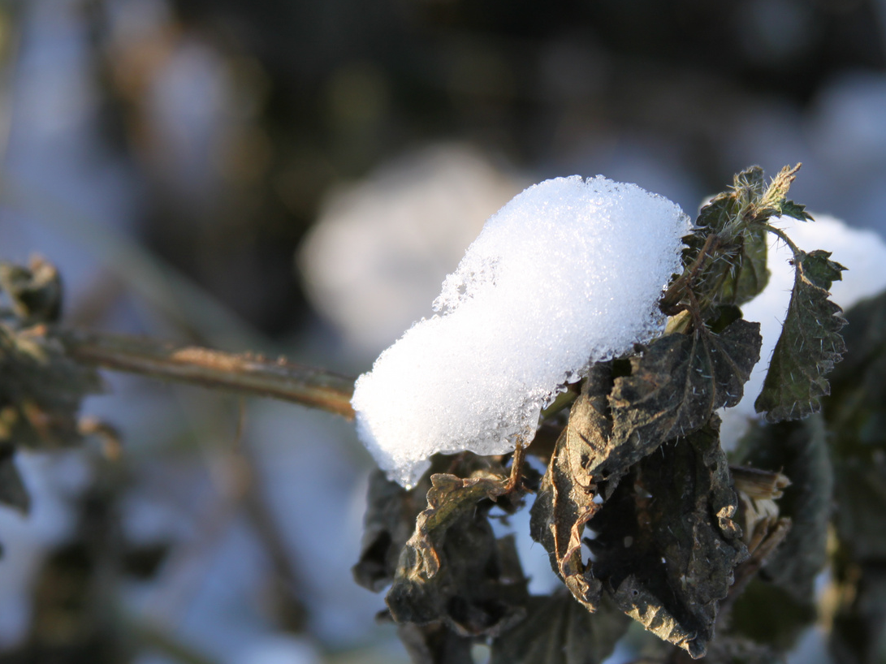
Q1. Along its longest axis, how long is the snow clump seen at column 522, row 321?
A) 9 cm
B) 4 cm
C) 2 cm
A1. B

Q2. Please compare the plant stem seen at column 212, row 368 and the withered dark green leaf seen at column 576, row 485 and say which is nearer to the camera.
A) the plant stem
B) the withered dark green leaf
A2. B

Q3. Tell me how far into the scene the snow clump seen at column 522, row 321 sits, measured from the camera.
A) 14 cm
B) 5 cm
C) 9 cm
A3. A

